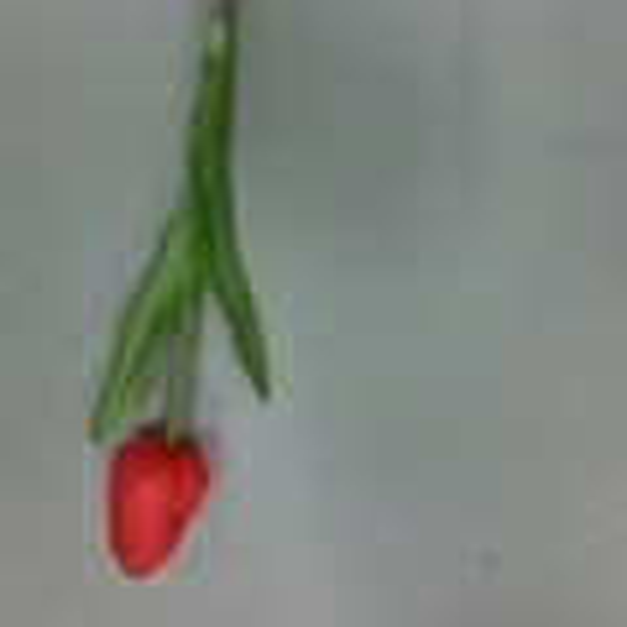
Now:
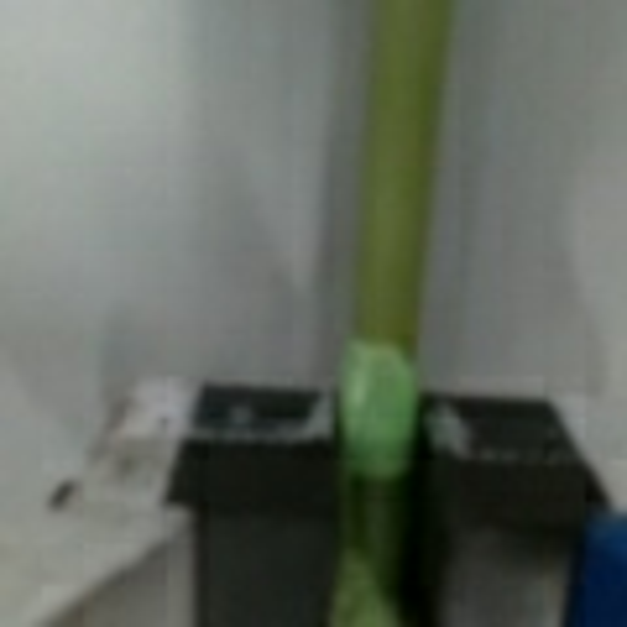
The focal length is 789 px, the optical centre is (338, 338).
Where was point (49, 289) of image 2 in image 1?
[134, 19]
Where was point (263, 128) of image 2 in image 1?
out of view
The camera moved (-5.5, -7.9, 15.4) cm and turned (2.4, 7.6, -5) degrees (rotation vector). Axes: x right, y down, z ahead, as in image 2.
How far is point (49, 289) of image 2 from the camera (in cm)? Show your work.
Same point in image 1: (134, 19)
Lens distortion: small
Without the rotation = (134, 19) rotated by (-2.4, -7.6, 5) degrees = (51, 23)
Parallax in y = 23 - 289 = -266 px
Pixels from centre = 23 - 338 = -315 px
Depth = (focal length * move down - pixels from centre * move ahead) / parallax = (789 * (-7.9) - (-315) * 15.4) / (-266) = (-6233.1 - (-4851)) / (-266) = -1382.1 / (-266) = 5.2 cm
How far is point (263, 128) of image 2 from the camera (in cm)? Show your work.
Same point in image 1: out of view, so can't triangulate
Depth ~ 5.4 cm
